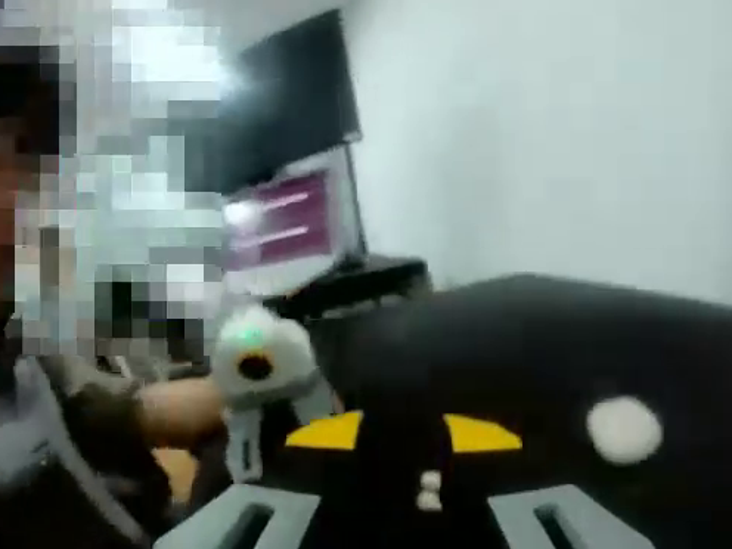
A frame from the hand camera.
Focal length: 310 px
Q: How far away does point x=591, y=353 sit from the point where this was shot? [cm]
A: 27.8
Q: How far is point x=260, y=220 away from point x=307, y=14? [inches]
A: 68.2
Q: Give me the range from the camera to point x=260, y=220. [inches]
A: 32.2
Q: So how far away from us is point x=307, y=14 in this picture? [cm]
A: 152.2
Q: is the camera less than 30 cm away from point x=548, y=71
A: no
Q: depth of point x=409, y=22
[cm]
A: 92.8
